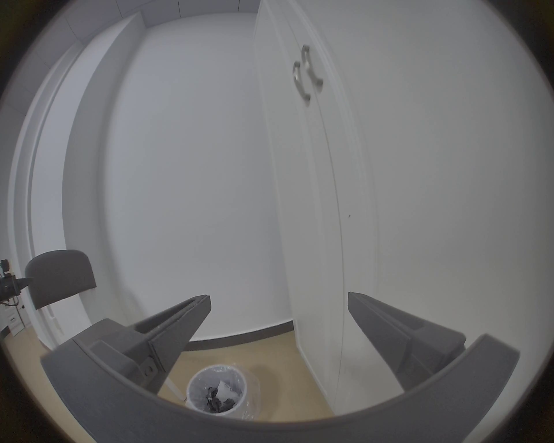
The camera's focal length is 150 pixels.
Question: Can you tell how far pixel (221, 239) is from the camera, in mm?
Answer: 747 mm

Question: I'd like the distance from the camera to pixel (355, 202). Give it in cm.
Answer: 17.9 cm

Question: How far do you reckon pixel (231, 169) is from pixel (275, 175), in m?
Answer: 0.339 m

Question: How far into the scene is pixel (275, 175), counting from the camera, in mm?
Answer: 520 mm

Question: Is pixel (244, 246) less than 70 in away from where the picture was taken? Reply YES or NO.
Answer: YES

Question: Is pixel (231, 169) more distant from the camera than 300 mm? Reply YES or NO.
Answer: YES

